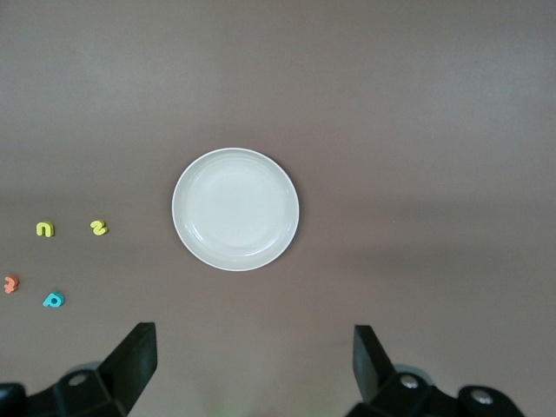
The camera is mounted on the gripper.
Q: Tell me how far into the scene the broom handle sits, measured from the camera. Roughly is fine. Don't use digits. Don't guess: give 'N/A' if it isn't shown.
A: N/A
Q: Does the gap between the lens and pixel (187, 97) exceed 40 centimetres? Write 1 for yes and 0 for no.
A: 1
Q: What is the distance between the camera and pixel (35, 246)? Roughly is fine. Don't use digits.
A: fifty-seven centimetres
